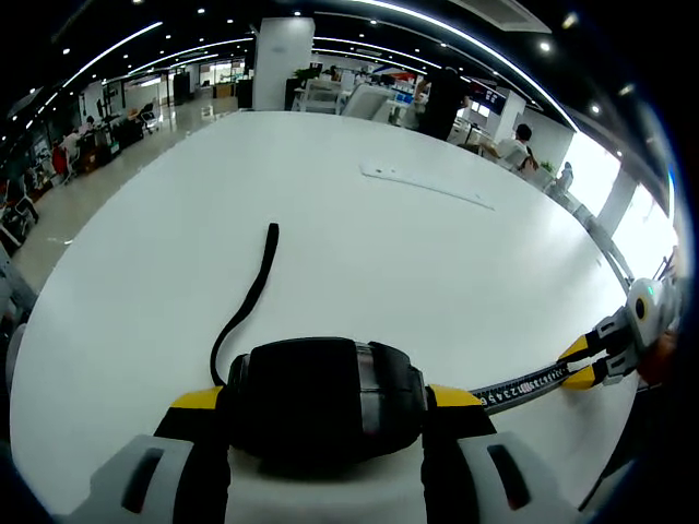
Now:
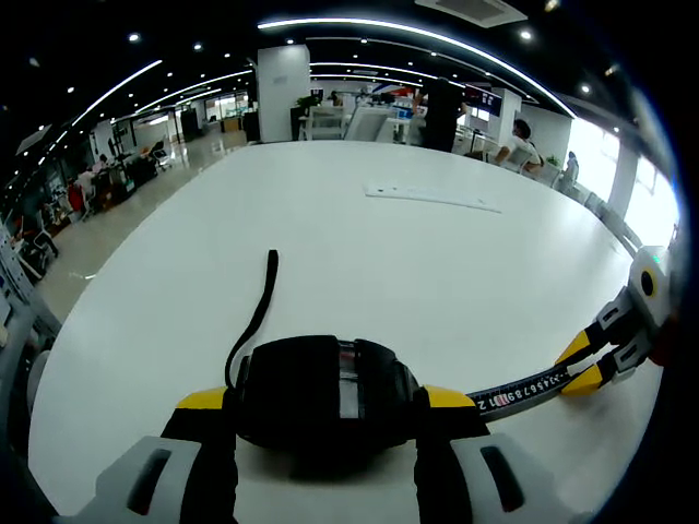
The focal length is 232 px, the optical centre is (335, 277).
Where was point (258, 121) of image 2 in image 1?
[252, 89]
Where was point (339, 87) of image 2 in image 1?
[339, 63]
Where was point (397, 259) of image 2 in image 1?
[394, 246]
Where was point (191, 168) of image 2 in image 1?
[178, 132]
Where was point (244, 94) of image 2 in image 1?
[241, 61]
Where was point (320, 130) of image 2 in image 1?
[315, 103]
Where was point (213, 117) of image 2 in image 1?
[206, 82]
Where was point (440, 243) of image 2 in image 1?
[437, 234]
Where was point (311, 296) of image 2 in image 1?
[307, 278]
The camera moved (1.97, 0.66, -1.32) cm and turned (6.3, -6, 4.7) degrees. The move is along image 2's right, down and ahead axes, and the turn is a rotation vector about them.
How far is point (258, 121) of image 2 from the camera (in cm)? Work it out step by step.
Same point in image 1: (252, 89)
Lens distortion: too large to triangulate
Depth by eye ≈ 422.8 cm
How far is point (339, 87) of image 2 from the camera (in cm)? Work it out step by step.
Same point in image 1: (339, 63)
Lens distortion: too large to triangulate
Depth by eye ≈ 420.2 cm
